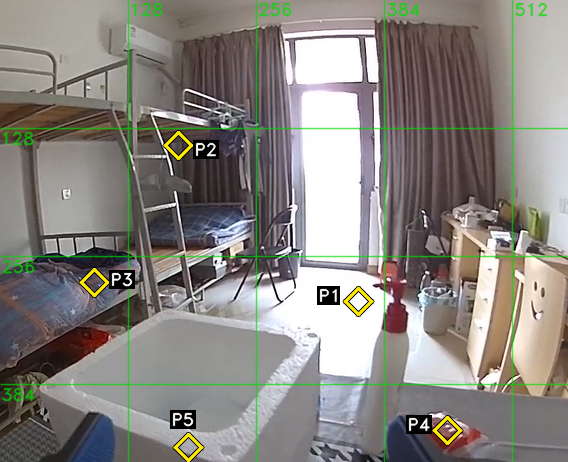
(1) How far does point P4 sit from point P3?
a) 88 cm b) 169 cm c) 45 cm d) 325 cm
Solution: b)
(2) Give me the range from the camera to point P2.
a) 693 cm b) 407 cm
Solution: b)
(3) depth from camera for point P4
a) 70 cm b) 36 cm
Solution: b)
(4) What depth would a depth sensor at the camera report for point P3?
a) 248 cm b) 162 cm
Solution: b)
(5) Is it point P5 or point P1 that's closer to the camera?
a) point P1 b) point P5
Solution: b)
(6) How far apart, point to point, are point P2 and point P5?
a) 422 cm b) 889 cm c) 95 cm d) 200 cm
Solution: a)
